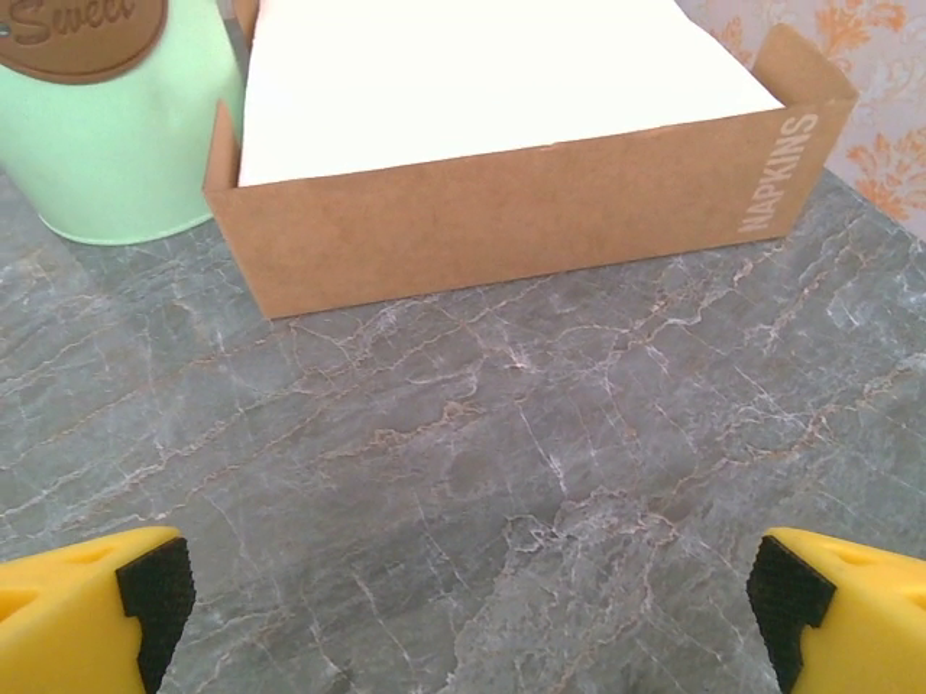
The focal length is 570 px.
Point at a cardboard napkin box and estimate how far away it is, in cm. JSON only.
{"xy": [550, 217], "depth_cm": 19.3}
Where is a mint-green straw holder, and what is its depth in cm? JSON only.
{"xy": [102, 145], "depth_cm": 20.4}
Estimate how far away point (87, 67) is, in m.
0.183
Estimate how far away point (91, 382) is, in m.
0.193
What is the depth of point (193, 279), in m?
0.222
